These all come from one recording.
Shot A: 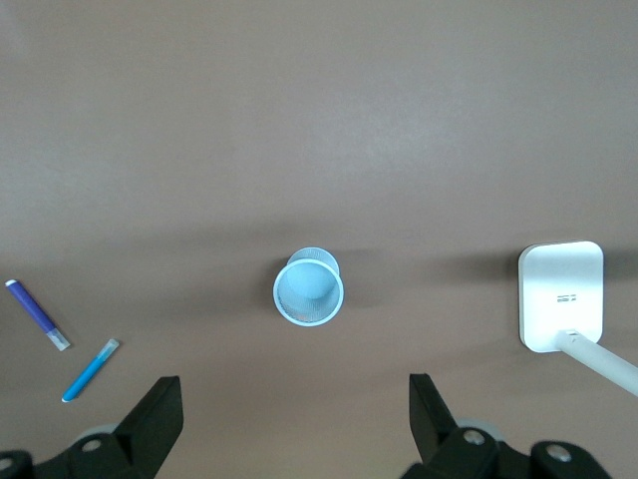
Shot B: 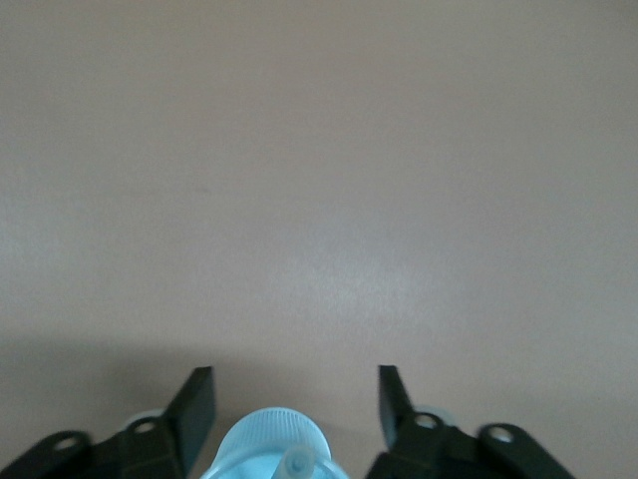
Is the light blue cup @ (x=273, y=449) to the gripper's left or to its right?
left
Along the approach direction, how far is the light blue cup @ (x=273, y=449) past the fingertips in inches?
1.5 in
